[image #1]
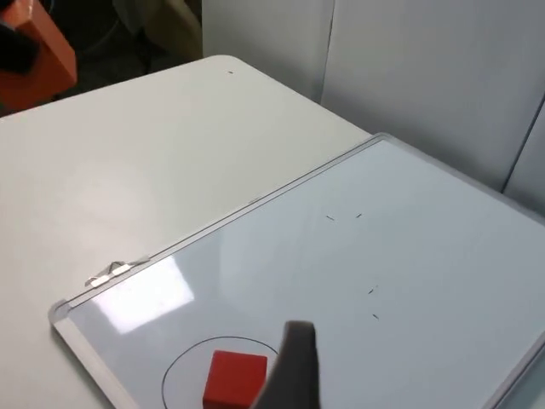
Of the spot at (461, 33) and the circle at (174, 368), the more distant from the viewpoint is the spot at (461, 33).
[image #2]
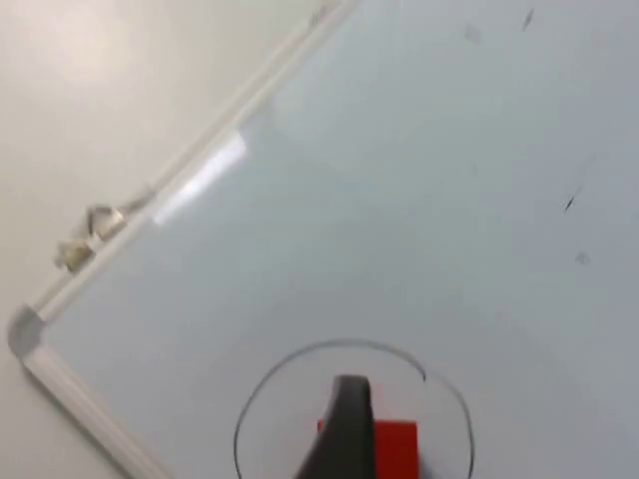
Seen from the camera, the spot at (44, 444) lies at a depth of 14.0 inches.
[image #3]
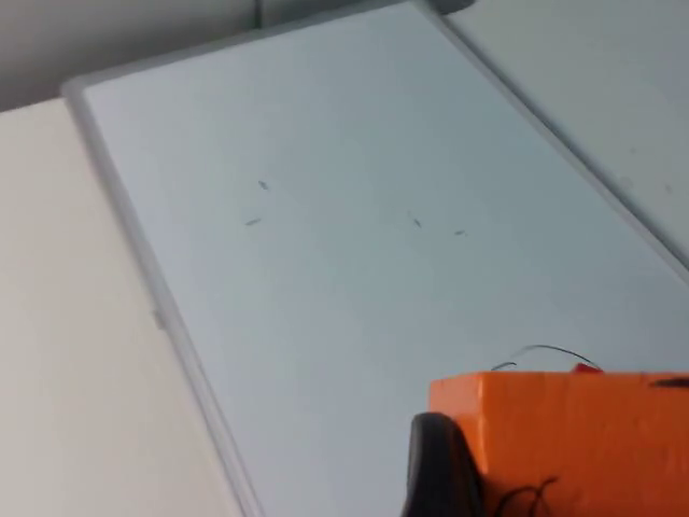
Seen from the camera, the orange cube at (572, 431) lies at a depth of 4.0 inches.
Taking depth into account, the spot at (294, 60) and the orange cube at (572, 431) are 24.4 inches apart.
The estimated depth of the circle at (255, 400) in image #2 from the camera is 14.0 inches.
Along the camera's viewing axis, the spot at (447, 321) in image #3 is 19.4 inches out.
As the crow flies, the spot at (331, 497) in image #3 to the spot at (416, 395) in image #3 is 3.5 inches.
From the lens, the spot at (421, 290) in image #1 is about 24.4 inches away.
